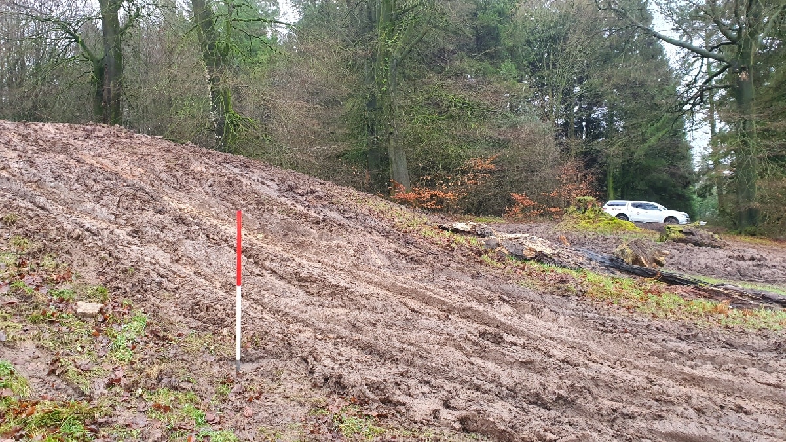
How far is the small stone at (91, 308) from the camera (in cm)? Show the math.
Endpoints: (76, 304), (103, 307)
Actual span ≈ 25.3 cm
Span in the image = √((103 - 76)² + (307 - 304)²) = 27 px
Focal length ≈ 510 px
Depth = focal length × actual span / span in the image = 510 × 25.3 / 27 = 477.9 cm
